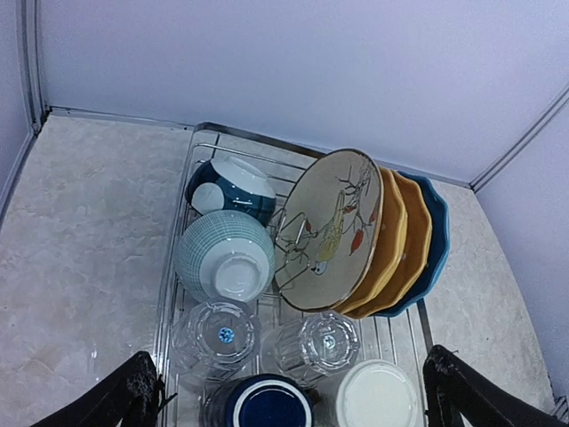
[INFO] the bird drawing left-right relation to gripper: Right.
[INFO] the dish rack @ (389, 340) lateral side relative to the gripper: Right.
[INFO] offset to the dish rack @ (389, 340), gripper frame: 16 cm to the right; 28 cm down; 25 cm forward.
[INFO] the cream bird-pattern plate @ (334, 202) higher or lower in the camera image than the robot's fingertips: Higher.
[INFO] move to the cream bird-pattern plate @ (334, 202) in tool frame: 6 cm to the right; 7 cm down; 28 cm forward.
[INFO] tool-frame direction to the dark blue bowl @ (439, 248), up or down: Down.
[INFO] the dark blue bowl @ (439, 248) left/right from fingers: 17 cm to the right.
